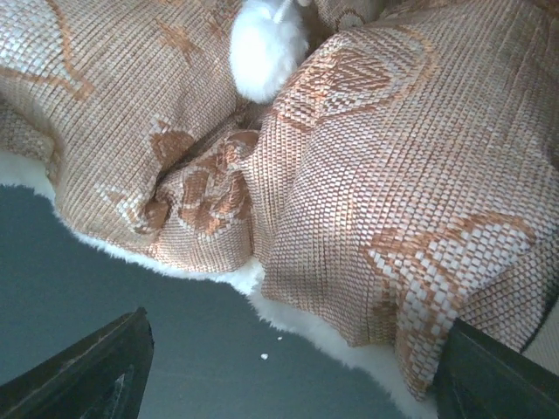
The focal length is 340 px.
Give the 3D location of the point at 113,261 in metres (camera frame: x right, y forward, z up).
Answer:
(-0.148, 0.309, -0.046)

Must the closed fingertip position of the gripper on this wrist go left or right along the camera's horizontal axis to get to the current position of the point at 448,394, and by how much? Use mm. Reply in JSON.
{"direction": "right", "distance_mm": 41}

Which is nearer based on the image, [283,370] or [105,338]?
[105,338]

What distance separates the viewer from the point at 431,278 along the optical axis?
0.09 m

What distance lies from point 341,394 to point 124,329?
0.648 ft

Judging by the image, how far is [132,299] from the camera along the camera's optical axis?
0.958 ft

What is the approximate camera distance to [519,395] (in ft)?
0.20

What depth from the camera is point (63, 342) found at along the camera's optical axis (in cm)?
29.0

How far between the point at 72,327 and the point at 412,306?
0.30 meters

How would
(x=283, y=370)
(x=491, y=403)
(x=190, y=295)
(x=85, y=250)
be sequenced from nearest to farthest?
(x=491, y=403)
(x=283, y=370)
(x=190, y=295)
(x=85, y=250)

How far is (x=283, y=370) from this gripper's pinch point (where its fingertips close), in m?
0.17

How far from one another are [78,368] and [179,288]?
8.92 inches

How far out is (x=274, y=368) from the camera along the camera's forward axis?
250 mm

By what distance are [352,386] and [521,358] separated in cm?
19.3

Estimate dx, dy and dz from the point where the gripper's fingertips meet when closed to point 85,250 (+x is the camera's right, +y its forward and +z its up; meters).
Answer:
(-0.183, 0.224, -0.004)

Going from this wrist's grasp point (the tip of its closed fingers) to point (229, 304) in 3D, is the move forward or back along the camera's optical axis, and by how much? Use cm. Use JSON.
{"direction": "forward", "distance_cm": 17.9}

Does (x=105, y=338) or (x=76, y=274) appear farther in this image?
(x=76, y=274)

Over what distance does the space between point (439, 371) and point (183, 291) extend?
23.1 centimetres

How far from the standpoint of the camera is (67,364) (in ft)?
0.22

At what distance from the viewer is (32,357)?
0.29 meters

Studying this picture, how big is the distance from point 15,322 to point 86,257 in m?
0.08

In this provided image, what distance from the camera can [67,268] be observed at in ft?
1.04

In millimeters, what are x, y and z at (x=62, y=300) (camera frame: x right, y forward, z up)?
(-192, 305, -81)

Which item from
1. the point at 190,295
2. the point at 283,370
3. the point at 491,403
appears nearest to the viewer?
the point at 491,403

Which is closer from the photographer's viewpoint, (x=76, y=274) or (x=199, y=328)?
(x=199, y=328)

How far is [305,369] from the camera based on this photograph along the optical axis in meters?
0.25

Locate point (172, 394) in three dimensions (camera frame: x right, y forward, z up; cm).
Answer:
(-7.8, 25.7, -14.0)
